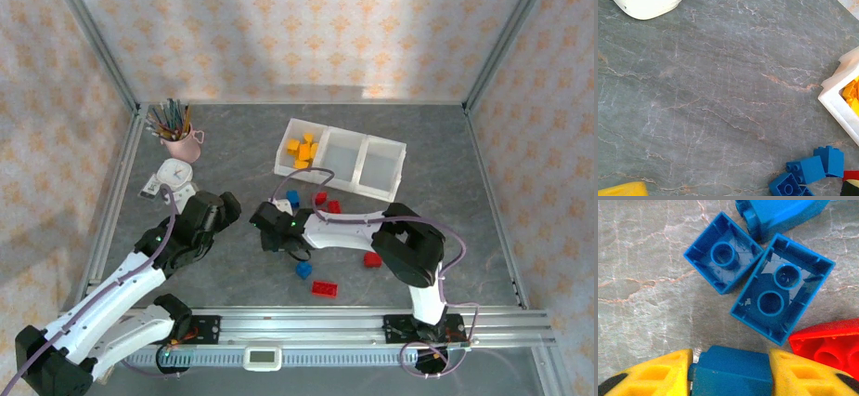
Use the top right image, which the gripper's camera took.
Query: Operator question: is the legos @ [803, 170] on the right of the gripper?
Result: yes
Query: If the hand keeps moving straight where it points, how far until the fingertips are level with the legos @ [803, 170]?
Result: around 0.14 m
